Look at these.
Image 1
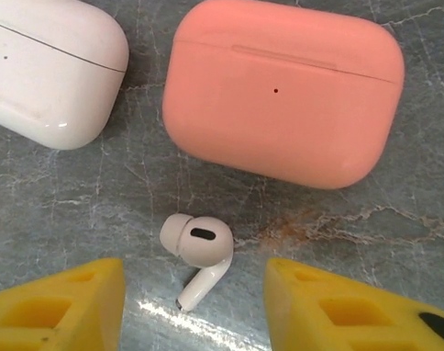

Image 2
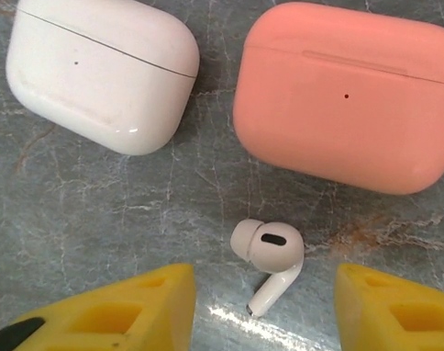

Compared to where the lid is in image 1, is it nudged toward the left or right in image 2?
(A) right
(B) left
(A)

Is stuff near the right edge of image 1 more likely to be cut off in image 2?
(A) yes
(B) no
(A)

